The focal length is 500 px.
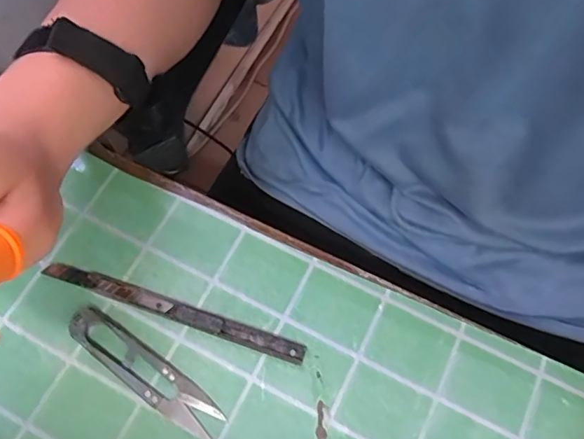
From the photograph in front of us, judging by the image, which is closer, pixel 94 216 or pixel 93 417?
pixel 93 417

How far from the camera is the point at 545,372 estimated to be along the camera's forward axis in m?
0.284

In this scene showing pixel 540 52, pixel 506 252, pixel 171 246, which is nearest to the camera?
pixel 540 52

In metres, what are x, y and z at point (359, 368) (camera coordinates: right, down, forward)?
(0.038, 0.084, 0.284)

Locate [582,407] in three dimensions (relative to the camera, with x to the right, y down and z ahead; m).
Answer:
(0.161, 0.105, 0.279)

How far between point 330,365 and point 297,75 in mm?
273

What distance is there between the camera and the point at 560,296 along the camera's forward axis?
382mm

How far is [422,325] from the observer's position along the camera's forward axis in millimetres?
293

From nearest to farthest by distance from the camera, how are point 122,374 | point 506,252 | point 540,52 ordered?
1. point 540,52
2. point 122,374
3. point 506,252

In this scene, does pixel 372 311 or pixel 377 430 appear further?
pixel 372 311

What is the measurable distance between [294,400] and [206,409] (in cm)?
4.8

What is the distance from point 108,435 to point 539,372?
24.1 cm

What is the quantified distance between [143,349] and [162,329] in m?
0.016

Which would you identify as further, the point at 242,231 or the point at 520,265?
the point at 520,265

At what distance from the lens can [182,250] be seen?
0.312 metres

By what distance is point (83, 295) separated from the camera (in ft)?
0.972

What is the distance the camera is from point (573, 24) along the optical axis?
231mm

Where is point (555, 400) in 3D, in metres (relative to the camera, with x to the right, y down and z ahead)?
(0.147, 0.101, 0.280)

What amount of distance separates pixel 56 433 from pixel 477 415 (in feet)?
0.750

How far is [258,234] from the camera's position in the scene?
0.316 m

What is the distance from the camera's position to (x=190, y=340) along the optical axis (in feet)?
0.951

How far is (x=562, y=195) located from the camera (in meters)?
0.340

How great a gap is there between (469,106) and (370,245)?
0.477ft
